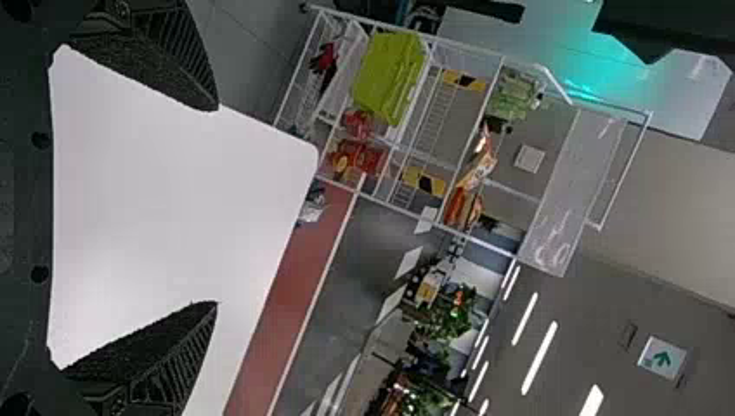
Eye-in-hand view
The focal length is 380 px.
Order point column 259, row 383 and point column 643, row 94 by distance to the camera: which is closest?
Going with point column 643, row 94.
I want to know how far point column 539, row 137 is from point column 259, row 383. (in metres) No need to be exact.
Looks like 2.9 meters.
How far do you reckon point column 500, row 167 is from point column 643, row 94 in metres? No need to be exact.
approx 0.8 meters
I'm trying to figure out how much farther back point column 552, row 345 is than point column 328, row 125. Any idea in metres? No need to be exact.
Looks like 3.6 meters.
